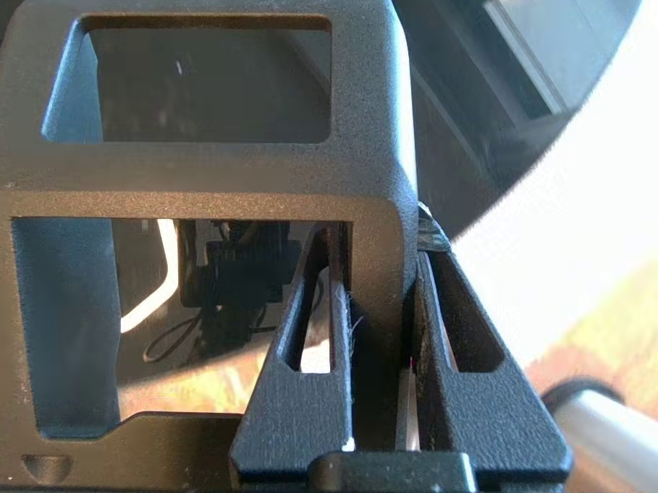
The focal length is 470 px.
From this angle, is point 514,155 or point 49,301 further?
point 514,155

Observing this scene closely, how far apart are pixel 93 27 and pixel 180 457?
10.9 cm

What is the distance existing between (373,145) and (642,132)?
35.66 inches

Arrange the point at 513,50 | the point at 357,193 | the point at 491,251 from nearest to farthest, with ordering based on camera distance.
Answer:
the point at 357,193 < the point at 513,50 < the point at 491,251

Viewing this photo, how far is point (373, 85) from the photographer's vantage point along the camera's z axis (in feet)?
0.351

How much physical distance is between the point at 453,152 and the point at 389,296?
8.28 inches

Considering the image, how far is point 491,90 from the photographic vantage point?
29.3 centimetres

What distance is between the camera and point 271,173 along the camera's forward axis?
9.9 centimetres

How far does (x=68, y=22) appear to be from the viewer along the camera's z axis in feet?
0.372

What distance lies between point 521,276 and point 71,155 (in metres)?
0.775

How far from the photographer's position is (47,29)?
4.42 inches

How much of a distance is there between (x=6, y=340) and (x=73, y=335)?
2.0 centimetres

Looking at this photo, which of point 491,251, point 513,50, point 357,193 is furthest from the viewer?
point 491,251

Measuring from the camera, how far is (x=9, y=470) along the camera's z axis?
4.34 inches

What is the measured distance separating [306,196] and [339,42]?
4.2cm

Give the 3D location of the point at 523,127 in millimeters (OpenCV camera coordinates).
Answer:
(128, -78, 300)

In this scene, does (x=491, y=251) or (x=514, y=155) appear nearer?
(x=514, y=155)

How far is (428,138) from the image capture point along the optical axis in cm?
28.6

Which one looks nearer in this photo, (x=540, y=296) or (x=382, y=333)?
(x=382, y=333)

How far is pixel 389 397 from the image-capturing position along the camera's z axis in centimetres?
10.8

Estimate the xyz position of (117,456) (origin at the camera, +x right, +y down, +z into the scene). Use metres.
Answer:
(-0.051, 0.051, 0.111)

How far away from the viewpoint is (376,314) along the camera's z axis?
0.342 feet

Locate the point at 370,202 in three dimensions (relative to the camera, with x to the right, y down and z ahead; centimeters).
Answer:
(0.9, -0.9, 9.8)
